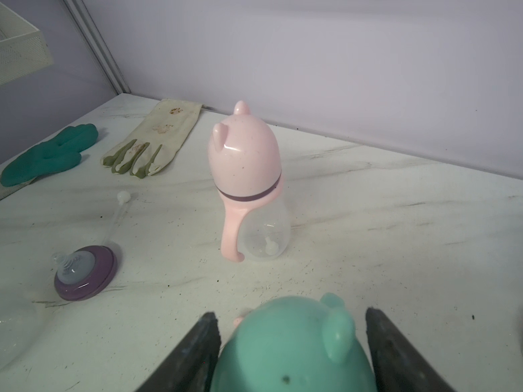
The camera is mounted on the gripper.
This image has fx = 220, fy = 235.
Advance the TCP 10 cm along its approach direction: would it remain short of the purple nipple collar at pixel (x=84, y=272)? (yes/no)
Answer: yes
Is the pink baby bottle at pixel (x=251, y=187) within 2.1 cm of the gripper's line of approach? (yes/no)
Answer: no
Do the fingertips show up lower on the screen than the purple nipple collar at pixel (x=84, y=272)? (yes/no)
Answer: yes
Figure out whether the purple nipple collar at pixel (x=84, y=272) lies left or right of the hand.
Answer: left
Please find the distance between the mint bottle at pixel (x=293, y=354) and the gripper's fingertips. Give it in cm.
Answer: 3 cm
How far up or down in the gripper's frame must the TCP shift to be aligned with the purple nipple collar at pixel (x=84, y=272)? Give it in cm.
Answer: 12 cm down
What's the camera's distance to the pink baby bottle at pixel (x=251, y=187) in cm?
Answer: 20 cm
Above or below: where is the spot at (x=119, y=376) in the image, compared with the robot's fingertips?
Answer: below
